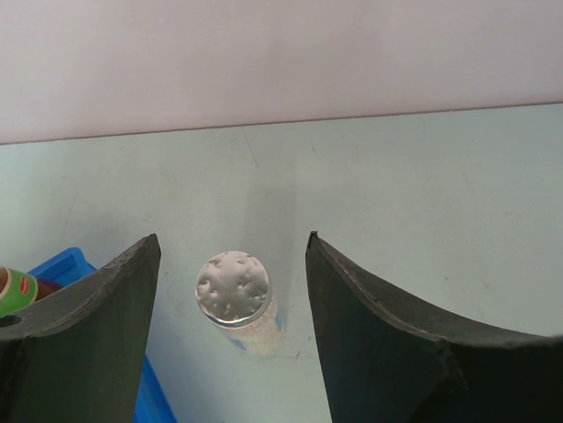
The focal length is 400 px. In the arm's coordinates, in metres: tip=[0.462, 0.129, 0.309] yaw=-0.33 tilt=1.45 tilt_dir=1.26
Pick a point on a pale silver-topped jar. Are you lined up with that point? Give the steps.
Pale silver-topped jar: pixel (236, 296)
Spot straight below the gripper: (290, 371)
Gap right in the image ≈ -0.027 m
Gap up in the image ≈ 0.031 m
Image right, in the arm's axes = (cos(yaw), sin(yaw)) = (cos(-0.33), sin(-0.33)) = (0.946, -0.324)
Image up, in the arm's axes = (-sin(yaw), cos(yaw)) = (0.324, 0.946)
Move = gap right * image right + gap up * image up = -0.027 * (0.946, -0.324) + 0.031 * (0.324, 0.946) = (-0.015, 0.038) m
Target = tip + move = (0.462, 0.129) + (-0.015, 0.038) = (0.447, 0.167) m
Distance to move = sqrt((-0.015)^2 + 0.038^2) = 0.041 m
Lined up (within 0.02 m)? 0.041 >= 0.02, so no
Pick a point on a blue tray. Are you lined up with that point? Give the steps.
Blue tray: pixel (65, 267)
Spot straight below the gripper: (290, 371)
Gap right in the image ≈ -0.225 m
Gap up in the image ≈ 0.098 m
Image right, in the arm's axes = (cos(yaw), sin(yaw)) = (cos(-0.33), sin(-0.33)) = (0.946, -0.324)
Image up, in the arm's axes = (-sin(yaw), cos(yaw)) = (0.324, 0.946)
Move = gap right * image right + gap up * image up = -0.225 * (0.946, -0.324) + 0.098 * (0.324, 0.946) = (-0.181, 0.166) m
Target = tip + move = (0.462, 0.129) + (-0.181, 0.166) = (0.281, 0.295) m
Distance to move = sqrt((-0.181)^2 + 0.166^2) = 0.246 m
Lined up (within 0.02 m)? 0.246 >= 0.02, so no
